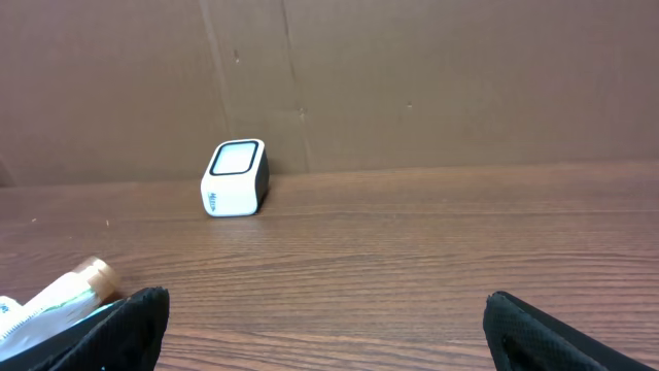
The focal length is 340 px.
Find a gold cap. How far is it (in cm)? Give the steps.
Position in the image: (97, 272)
Edges: (84, 262), (113, 292)
Span in pixels = √((113 - 84)² + (292 - 262)²) = 42 px
Actual span ≈ 4.5 cm
Depth = focal length × actual span / span in pixels = 340 × 4.5 / 42 = 36.4 cm
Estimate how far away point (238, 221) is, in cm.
52.4
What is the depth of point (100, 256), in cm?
47.8
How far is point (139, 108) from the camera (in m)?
0.671
